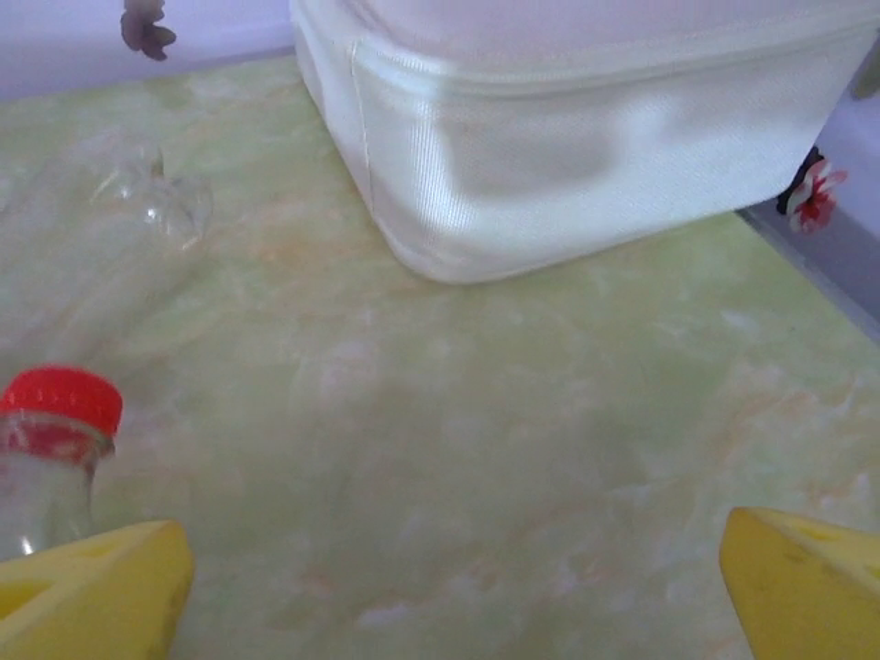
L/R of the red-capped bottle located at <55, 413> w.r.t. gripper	left
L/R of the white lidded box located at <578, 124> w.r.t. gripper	right
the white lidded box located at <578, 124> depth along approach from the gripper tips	12.7 cm
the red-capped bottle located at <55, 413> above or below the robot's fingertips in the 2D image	above
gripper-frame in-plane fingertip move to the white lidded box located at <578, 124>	4.4 cm right / 6.0 cm up
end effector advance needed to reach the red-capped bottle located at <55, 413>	5.5 cm
